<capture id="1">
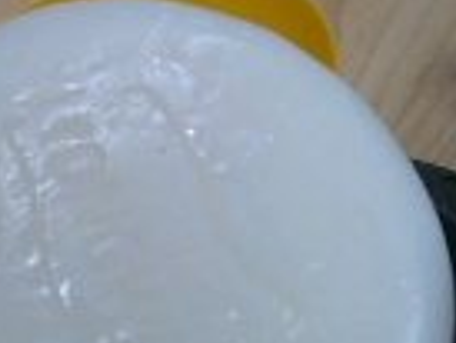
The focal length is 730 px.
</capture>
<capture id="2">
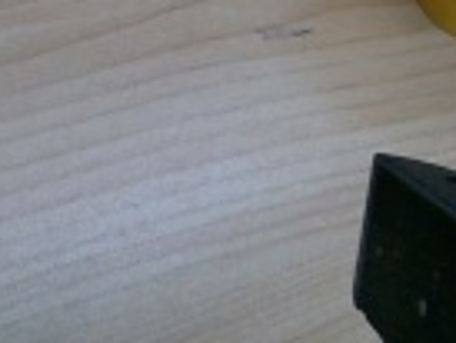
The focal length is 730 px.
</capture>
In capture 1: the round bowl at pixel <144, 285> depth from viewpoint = 0.069 metres.
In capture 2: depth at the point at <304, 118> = 0.211 metres.
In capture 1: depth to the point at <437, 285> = 0.078 metres.
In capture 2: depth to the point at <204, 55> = 0.211 metres.
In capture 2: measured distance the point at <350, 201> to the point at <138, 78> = 0.064 metres.
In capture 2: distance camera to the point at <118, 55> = 0.200 metres.
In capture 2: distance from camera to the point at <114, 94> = 0.192 metres.
